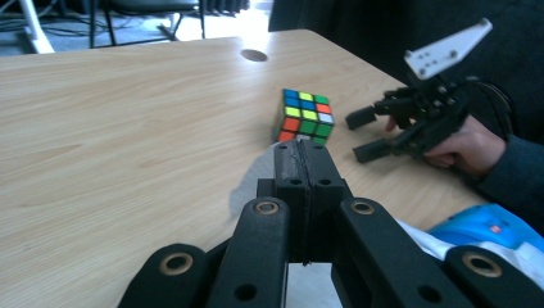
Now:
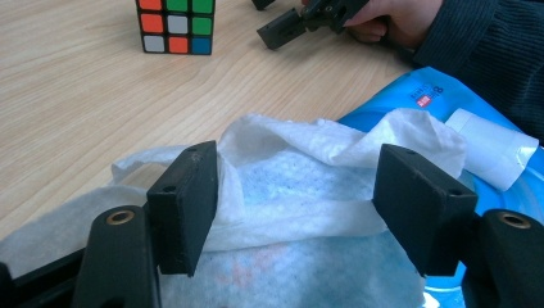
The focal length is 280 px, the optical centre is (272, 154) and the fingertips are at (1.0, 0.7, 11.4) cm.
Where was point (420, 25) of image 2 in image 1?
[485, 163]
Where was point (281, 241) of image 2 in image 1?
out of view
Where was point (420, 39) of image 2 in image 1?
[484, 172]
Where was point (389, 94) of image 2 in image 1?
[468, 220]
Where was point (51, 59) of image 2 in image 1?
[215, 151]
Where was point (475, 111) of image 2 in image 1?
[538, 246]
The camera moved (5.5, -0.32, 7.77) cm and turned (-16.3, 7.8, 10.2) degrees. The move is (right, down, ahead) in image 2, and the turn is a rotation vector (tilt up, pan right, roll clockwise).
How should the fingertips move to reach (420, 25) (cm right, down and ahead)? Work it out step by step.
Match in image 1: (485, 163)
Lens distortion: small
Corrected for the turn = (485, 163) rotated by (16.3, -7.8, -10.2) degrees = (430, 51)
Shift in y = 51 − 25 = 26 px
Pixels from centre = 51 − 154 = -103 px
Depth = (focal length × move down − pixels from centre × move ahead) ÷ shift = (280 × (-0.32) − (-103) × 7.77) ÷ 26 = (-89.6 − (-800.31)) ÷ 26 = 710.71 ÷ 26 = 27.3 cm
Right of the camera ≈ 14.6 cm
Down from the camera ≈ -12.8 cm
Offset = (right, down, depth) − fingertips = (14.6, -12.8, 27.3) − (1.0, 0.7, 11.4) = (13.6, -13.5, 15.9) cm
Between the fingers? no
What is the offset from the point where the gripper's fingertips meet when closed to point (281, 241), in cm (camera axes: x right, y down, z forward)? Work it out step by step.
Match in image 1: out of view, so can't triangulate
Estimated depth ≈ 10.5 cm
Right of the camera = (x − centre x) × depth ÷ focal length = (281 − 272) × 10.5 ÷ 280 = 0.3 cm
Down from the camera = (y − centre y) × depth ÷ focal length = (241 − 154) × 10.5 ÷ 280 = 3.3 cm
Offset = (right, down, depth) − fingertips = (0.3, 3.3, 10.5) − (1.0, 0.7, 11.4) = (-0.7, 2.6, -0.9) cm
Between the fingers? no
